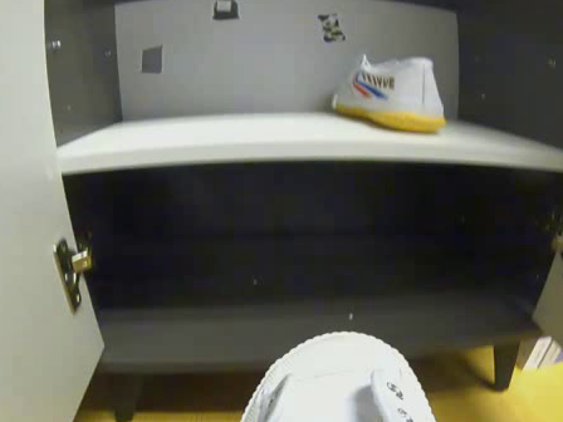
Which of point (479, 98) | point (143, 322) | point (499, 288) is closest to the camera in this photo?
point (143, 322)

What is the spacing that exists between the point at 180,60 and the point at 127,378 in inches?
18.54

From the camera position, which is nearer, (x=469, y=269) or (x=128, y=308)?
(x=128, y=308)

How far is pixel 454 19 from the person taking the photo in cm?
52.2

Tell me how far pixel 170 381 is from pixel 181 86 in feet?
1.485

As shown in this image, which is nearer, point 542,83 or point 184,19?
point 542,83

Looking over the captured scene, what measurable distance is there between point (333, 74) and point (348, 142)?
310 millimetres

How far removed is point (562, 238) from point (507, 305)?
0.121 m

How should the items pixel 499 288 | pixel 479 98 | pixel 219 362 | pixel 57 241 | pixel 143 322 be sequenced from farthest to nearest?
pixel 479 98
pixel 499 288
pixel 143 322
pixel 219 362
pixel 57 241

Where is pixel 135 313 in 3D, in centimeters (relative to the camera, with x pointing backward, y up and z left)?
(-39.2, -12.1, 15.5)

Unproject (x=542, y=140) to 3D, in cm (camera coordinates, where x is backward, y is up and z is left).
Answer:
(-38.2, 10.3, -29.6)

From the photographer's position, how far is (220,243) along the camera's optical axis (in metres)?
0.564

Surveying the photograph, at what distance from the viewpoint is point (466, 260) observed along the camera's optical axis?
51.4 cm

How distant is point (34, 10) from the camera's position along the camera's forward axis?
21.9cm

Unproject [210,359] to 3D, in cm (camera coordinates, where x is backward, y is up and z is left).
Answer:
(-33.1, -15.0, 6.2)

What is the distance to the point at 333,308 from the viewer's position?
16.09 inches

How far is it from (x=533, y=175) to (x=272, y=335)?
34.6 cm

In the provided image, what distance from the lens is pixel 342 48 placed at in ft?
1.750

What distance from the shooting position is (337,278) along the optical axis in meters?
0.470

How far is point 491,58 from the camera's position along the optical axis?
45.7 cm

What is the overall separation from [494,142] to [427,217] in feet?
1.006

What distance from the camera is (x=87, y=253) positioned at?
298 millimetres
